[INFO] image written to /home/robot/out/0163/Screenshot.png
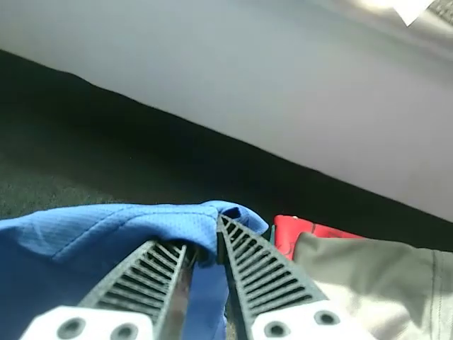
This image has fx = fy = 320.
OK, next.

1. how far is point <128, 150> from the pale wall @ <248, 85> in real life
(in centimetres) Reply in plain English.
Going straight from the pale wall @ <248, 85> to point <128, 150> covers 20.0 centimetres.
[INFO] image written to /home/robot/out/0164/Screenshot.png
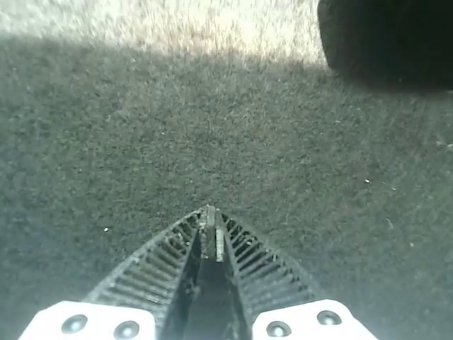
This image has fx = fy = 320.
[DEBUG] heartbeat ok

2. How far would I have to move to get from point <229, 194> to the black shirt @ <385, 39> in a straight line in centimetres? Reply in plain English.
The distance separating point <229, 194> and the black shirt @ <385, 39> is roughly 10.6 centimetres.
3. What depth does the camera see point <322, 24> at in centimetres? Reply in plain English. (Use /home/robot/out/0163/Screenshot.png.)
Measured from the camera, point <322, 24> is 37.7 centimetres away.
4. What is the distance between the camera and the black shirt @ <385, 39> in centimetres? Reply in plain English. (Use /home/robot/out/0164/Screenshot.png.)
The black shirt @ <385, 39> lies at roughly 15.5 centimetres from the camera.
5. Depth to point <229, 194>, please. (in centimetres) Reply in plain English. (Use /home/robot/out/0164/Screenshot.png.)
In camera coordinates, point <229, 194> has a depth of 14.6 centimetres.
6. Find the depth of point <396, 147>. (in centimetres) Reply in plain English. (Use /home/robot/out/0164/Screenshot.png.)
The photo places point <396, 147> at a depth of 15.0 centimetres.
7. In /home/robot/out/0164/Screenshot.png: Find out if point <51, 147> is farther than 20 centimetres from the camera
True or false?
False
